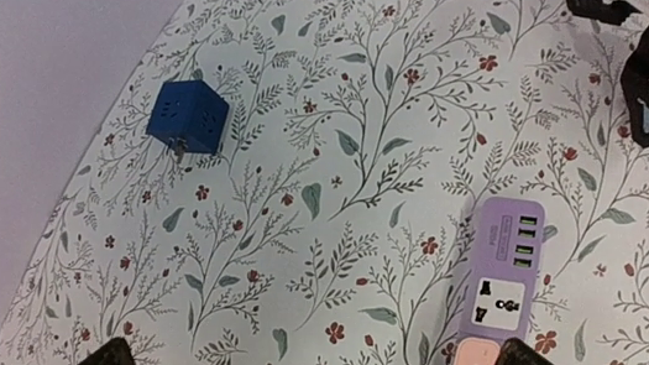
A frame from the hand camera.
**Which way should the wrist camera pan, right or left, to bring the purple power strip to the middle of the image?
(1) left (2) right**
2

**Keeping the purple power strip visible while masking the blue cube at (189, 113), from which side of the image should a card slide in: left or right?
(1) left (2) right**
1

